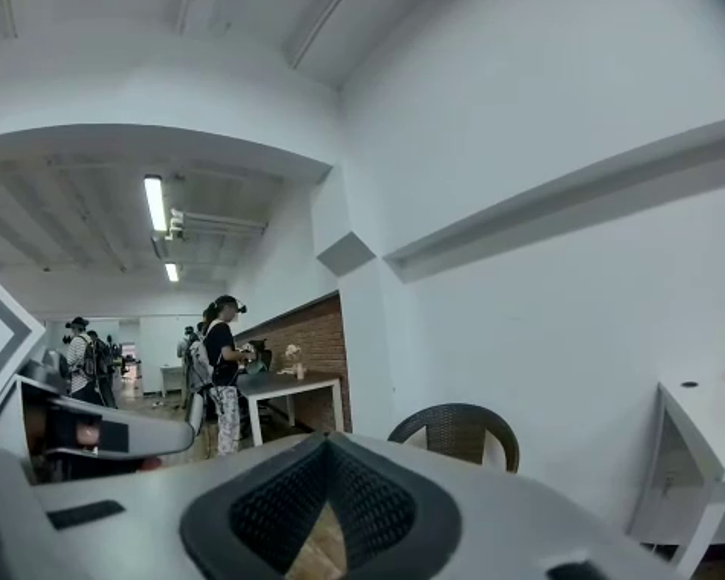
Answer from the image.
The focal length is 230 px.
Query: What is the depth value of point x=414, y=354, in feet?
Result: 4.2 feet
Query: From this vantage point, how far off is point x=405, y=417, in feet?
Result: 3.7 feet
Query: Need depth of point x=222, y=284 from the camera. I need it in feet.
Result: 18.7 feet
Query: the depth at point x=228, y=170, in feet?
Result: 7.4 feet
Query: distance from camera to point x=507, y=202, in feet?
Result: 2.7 feet
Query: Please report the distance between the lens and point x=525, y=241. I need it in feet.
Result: 2.9 feet
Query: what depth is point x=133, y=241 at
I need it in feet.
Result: 10.5 feet
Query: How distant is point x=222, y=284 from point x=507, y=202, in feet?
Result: 21.7 feet
